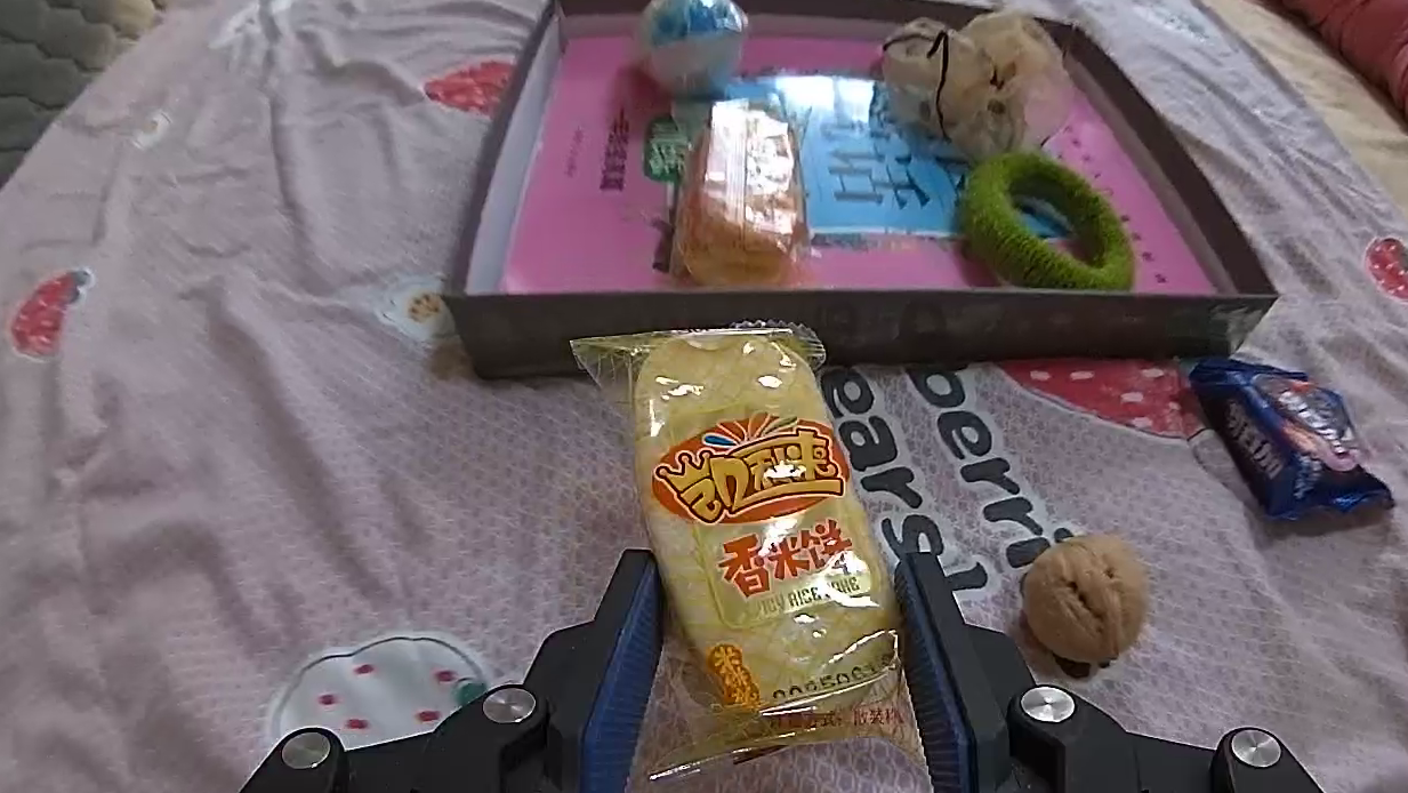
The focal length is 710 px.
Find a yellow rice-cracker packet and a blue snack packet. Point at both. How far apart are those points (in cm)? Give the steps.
Yellow rice-cracker packet: pixel (774, 571), depth ≈ 11.5 cm
Blue snack packet: pixel (1288, 432), depth ≈ 19.1 cm
Difference in the image plane ≈ 17.0 cm
Depth difference = 19.1 - 11.5 = 7.6 cm
Total distance = √(difference in the image plane² + depth difference²) = √(17.0² + 7.6²) = 18.6 cm
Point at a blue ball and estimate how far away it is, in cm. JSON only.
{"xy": [692, 30], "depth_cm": 26.3}
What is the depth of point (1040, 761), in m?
0.071
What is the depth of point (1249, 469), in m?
0.203
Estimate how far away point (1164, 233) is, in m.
0.286
